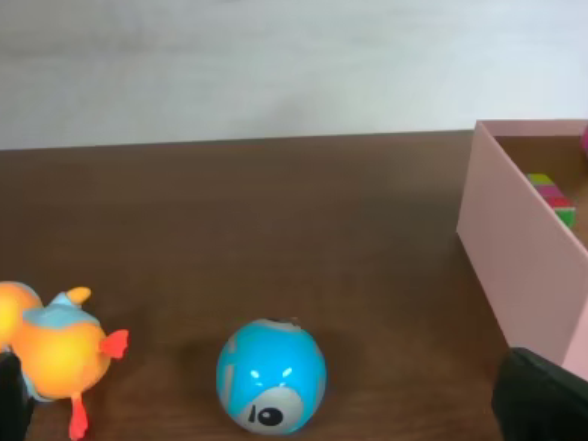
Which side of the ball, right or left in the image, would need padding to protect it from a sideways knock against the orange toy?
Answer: left
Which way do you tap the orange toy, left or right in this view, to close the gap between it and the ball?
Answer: right
